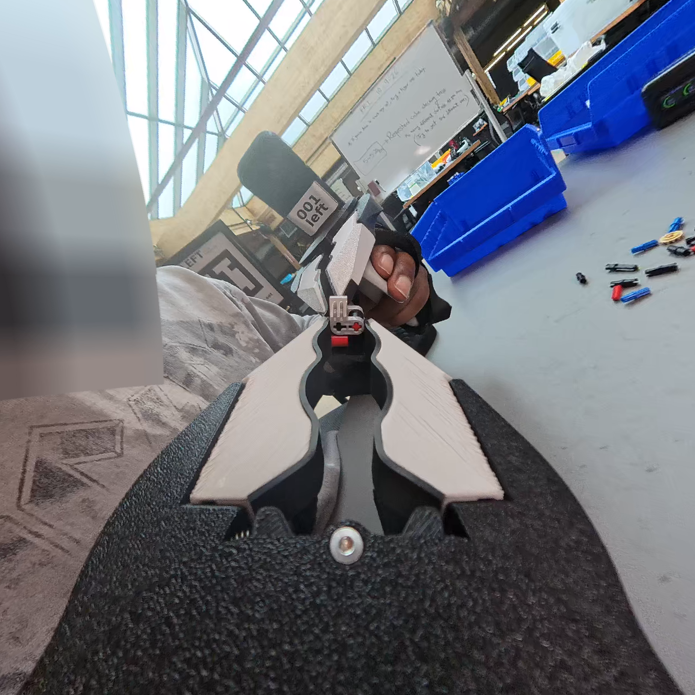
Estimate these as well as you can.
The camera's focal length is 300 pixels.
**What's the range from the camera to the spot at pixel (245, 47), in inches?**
182.9

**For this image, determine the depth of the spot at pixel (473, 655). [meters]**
0.040

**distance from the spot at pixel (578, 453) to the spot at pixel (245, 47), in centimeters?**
663.9

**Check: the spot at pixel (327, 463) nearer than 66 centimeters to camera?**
Yes

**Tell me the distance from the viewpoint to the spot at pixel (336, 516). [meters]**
0.256

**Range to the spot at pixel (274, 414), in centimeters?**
8.3

